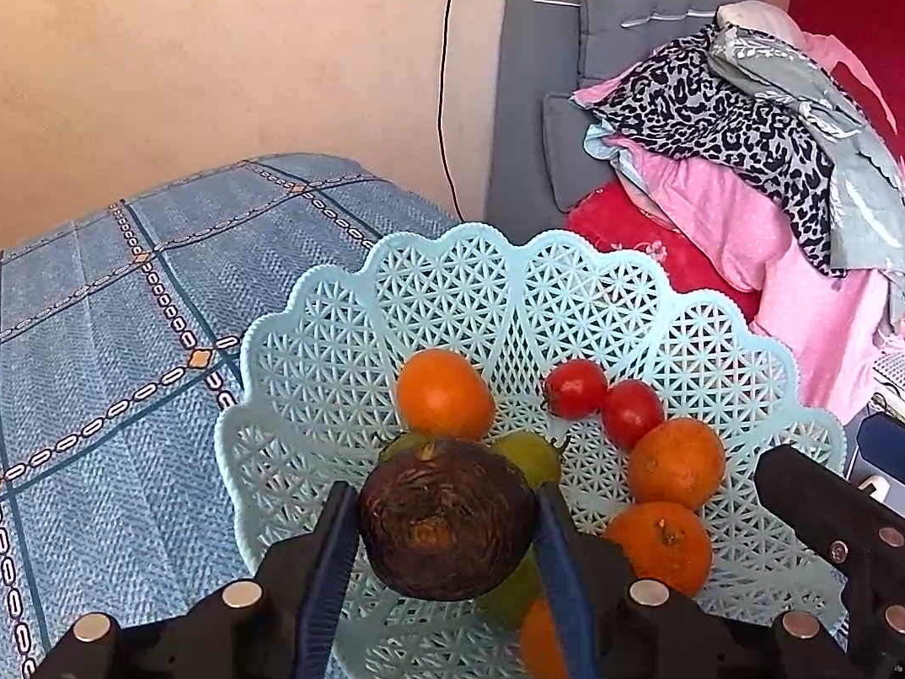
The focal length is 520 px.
what depth is the grey cushion located at (575,173) at
Round it.
131 centimeters
How wide is the dark wrinkled fruit located at (445,512), for grasping purposes? Round it.
4 centimeters
